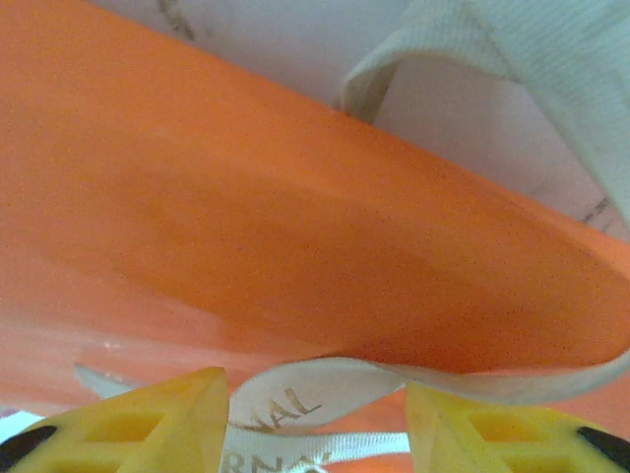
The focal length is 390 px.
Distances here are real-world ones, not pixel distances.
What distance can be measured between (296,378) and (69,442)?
0.173ft

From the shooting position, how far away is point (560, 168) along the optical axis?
0.086 m

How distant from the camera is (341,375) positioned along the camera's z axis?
0.096 metres

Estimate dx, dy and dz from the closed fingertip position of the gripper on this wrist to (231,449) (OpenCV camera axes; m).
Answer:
(-0.025, 0.026, 0.020)

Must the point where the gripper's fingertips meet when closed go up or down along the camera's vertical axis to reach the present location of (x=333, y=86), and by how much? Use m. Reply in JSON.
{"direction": "up", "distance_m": 0.070}

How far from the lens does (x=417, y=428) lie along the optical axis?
84 mm

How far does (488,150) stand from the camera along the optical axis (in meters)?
0.087

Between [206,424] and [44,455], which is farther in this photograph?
[206,424]

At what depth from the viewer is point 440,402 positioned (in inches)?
2.89

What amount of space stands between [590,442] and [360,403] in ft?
0.159

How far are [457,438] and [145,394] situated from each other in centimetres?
5.8

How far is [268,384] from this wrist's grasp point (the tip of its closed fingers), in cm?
1.7

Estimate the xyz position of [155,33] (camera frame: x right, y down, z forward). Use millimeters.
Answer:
(-35, -45, 83)

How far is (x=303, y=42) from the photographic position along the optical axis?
8.0 centimetres

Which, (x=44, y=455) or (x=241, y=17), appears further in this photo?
(x=241, y=17)

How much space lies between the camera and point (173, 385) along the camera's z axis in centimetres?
8.1

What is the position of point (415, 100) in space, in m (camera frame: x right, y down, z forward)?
(0.022, -0.030, 0.083)

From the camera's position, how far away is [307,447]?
0.110m

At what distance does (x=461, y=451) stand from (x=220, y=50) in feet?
0.300

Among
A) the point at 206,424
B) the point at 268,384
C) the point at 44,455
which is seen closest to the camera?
the point at 44,455

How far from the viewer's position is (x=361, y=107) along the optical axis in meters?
0.086

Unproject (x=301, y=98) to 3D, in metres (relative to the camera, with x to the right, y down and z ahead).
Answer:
(-0.003, -0.031, 0.086)

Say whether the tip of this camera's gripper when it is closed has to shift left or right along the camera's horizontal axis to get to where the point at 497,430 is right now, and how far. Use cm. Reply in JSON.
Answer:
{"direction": "right", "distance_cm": 3.4}

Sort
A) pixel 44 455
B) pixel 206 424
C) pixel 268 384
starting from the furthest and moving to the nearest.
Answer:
pixel 268 384 → pixel 206 424 → pixel 44 455

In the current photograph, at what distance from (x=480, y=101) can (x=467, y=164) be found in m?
0.016

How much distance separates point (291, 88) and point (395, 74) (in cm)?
2.4

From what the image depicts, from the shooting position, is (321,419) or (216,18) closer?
(216,18)
